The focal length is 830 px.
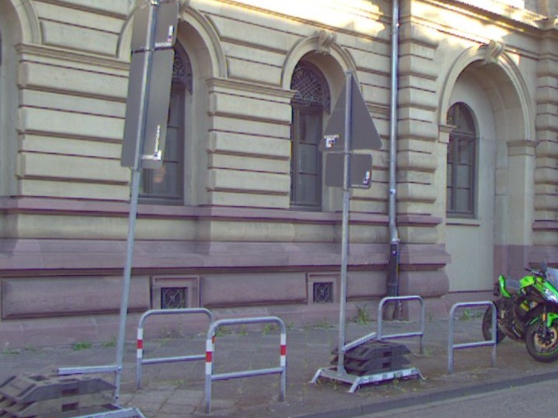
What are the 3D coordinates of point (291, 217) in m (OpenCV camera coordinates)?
(0.18, 0.13, 13.04)

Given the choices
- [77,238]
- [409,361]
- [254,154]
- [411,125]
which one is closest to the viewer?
[409,361]

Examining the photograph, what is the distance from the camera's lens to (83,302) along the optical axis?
10.4m

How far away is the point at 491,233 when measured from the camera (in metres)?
17.5

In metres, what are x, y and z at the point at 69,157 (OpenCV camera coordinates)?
(-2.66, -0.63, 10.39)

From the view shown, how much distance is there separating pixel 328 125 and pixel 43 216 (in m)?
3.94

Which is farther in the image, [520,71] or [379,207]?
[520,71]

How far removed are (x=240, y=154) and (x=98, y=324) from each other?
3429 mm

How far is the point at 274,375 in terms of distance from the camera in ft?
27.3

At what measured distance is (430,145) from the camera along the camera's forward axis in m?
15.0

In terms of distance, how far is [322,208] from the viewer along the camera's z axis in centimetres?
1396

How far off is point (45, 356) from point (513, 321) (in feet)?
20.1

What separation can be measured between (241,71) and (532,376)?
19.4 feet

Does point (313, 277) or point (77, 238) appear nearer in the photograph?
point (77, 238)

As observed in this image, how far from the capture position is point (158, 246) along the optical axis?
11.6 meters

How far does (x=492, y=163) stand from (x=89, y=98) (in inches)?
382

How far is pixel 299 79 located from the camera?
13993 mm

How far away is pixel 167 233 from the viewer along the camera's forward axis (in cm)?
1187

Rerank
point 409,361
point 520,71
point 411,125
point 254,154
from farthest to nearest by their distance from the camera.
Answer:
point 520,71 > point 411,125 > point 254,154 > point 409,361

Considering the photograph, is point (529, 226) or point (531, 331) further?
point (529, 226)

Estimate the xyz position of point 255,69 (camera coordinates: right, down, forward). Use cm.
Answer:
(-37, -203, 1258)

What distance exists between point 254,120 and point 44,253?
4.05 m

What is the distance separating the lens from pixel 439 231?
1500cm
